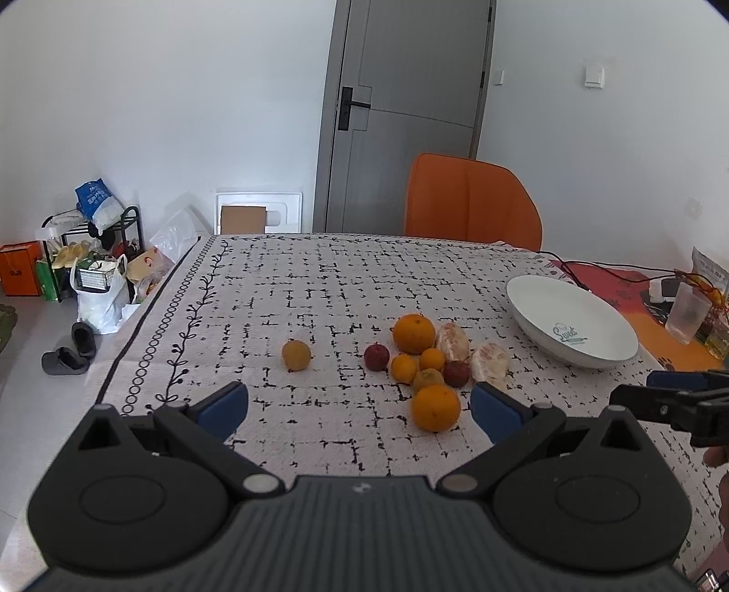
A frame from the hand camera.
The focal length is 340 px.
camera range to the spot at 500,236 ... 0.945 m.
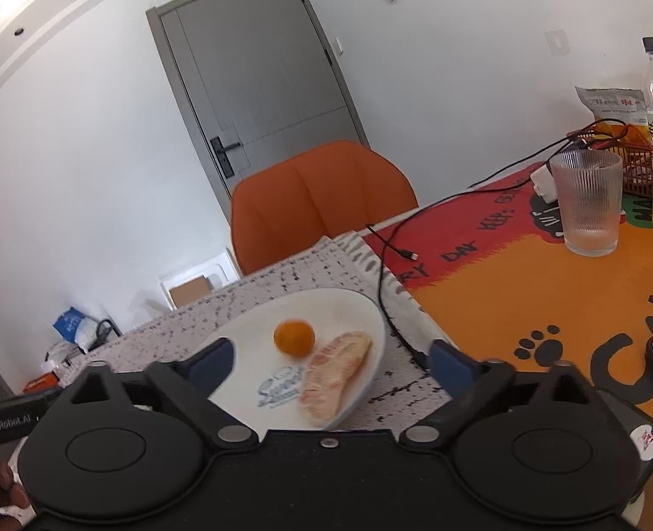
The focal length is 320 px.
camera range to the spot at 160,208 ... 1.586 m.
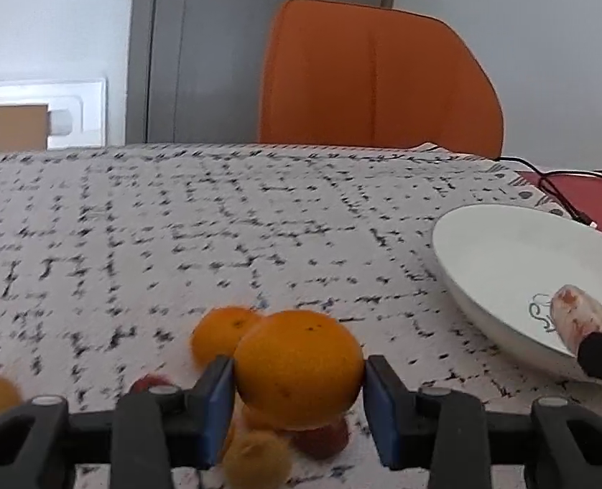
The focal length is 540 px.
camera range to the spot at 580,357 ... 0.175 m.
